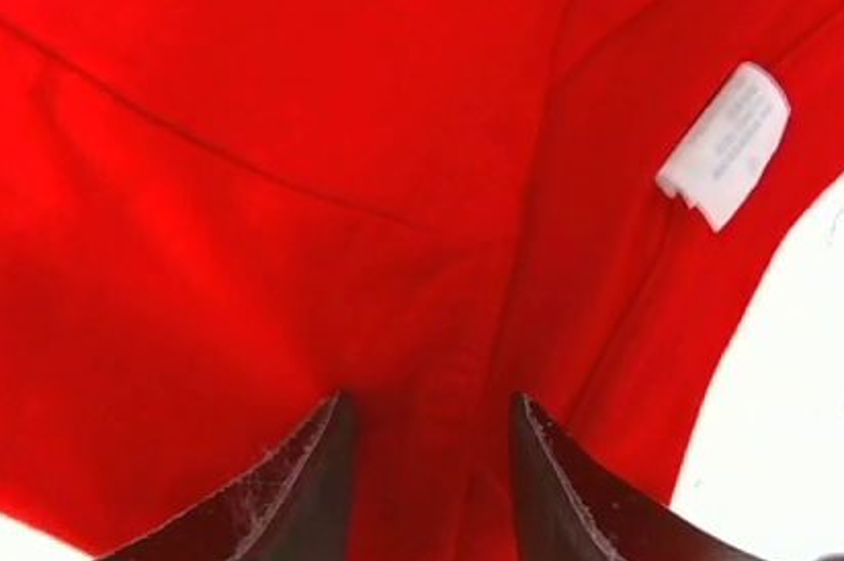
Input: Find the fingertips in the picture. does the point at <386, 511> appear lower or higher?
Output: In the picture, the point at <386, 511> appears lower than the fingertips.
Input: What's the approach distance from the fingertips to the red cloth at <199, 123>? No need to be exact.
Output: About 3 centimetres.
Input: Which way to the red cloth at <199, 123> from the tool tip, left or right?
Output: Easy: left.
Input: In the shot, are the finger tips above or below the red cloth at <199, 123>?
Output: The finger tips appear below the red cloth at <199, 123> in the shot.
